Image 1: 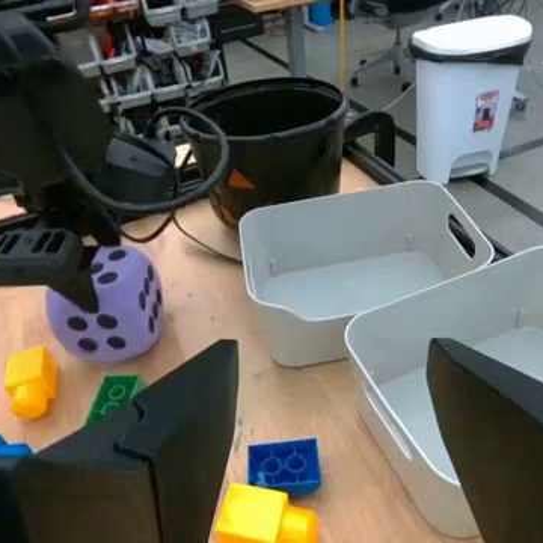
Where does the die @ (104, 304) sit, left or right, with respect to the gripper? left
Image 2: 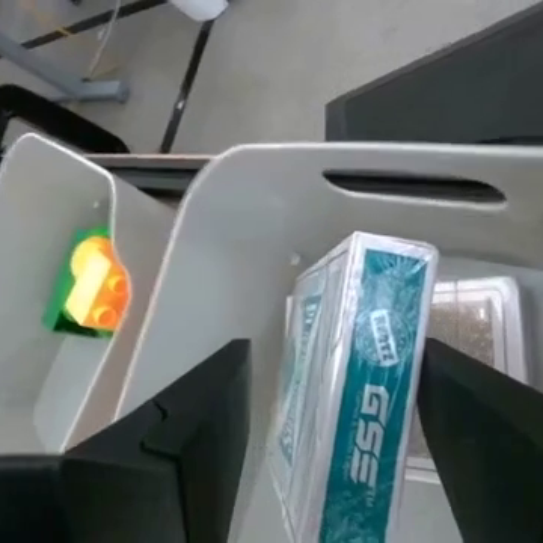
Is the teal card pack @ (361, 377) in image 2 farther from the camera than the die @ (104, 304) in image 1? no
